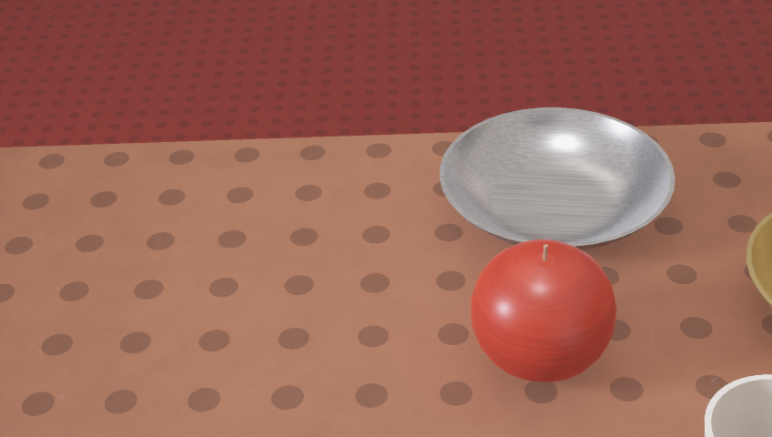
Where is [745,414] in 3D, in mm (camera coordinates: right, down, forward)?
(178, 97, 594)

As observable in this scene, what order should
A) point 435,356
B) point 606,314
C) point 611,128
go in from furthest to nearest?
point 611,128, point 435,356, point 606,314

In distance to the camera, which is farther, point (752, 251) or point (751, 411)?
point (752, 251)

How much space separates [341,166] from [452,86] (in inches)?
51.87

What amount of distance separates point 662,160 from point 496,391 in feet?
0.736

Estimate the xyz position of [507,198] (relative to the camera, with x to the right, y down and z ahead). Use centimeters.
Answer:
(8.5, -1.4, 83.6)

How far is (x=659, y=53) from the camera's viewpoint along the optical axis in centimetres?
222.8

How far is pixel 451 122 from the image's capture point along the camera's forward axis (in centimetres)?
208.3

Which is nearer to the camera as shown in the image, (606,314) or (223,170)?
(606,314)

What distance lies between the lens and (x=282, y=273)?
79.1 centimetres

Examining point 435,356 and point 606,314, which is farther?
point 435,356

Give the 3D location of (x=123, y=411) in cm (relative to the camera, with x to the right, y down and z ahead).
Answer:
(-15.4, 11.3, 70.2)

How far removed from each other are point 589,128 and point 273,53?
4.909 feet

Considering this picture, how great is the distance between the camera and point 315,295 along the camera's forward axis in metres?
0.773

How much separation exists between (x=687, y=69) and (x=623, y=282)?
1.499 m

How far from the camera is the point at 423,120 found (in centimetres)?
209.2

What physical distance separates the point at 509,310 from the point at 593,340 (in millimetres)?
50

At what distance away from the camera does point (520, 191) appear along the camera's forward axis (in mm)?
841

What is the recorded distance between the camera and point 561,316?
65.4cm

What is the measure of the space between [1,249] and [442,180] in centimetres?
30.7

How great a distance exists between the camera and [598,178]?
84.8 centimetres

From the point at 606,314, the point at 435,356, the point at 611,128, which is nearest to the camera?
the point at 606,314

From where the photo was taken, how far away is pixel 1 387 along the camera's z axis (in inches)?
28.41
